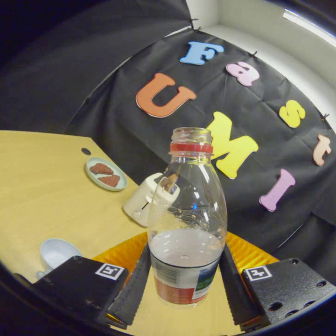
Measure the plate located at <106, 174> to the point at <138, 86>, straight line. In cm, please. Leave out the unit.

63.0

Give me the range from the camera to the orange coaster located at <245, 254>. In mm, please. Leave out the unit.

81

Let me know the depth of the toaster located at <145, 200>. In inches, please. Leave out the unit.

19.2

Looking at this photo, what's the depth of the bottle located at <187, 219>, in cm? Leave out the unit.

8.9

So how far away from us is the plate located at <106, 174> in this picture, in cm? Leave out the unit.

61.5

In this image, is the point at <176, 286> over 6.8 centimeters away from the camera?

yes

